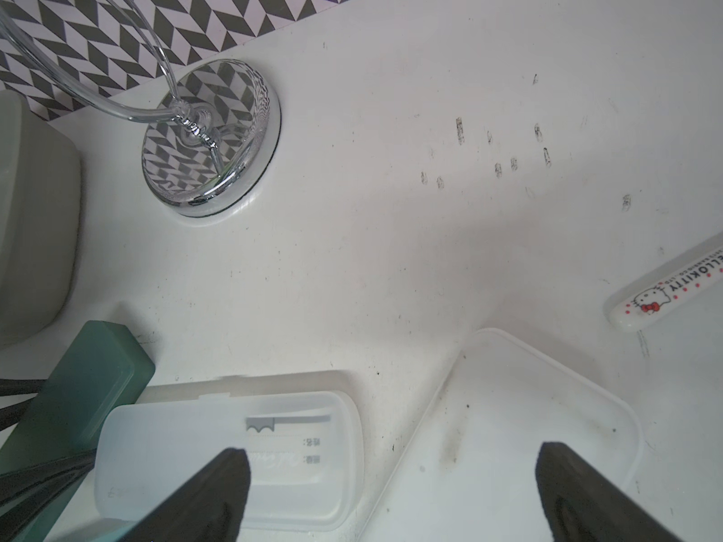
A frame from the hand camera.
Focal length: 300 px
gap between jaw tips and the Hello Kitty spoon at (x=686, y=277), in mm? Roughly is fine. 191mm
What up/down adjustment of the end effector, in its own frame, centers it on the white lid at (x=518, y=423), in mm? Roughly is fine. down 39mm
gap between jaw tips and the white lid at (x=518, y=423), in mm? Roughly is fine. 92mm
